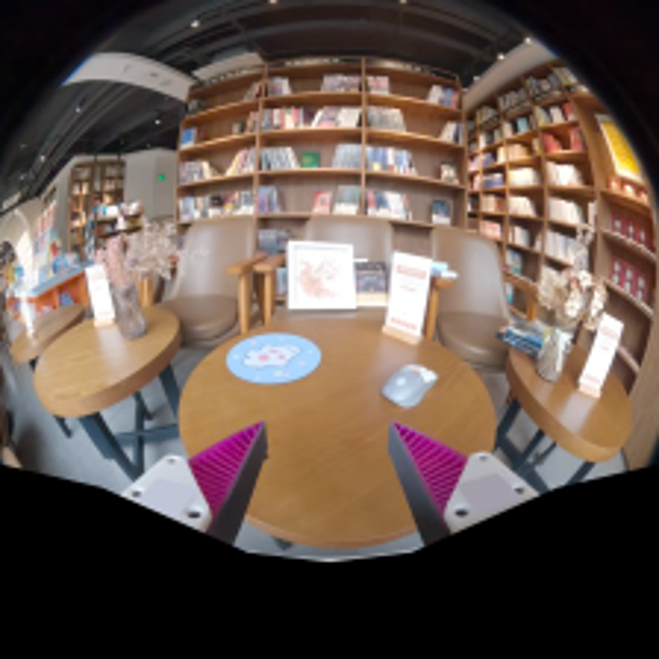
Quick one: depth of the small pale grey-blue mouse at (410,383)? Answer: About 0.42 metres.
How far does the round wooden table at (330,428) lie from the point of view of this shot? Answer: Around 0.37 metres.
What's the distance from my viewpoint to the surface at (501,157)? Answer: Its depth is about 2.12 metres.
From this vantage point, how far off is the surface at (204,145)? Answer: It's about 1.63 metres away.
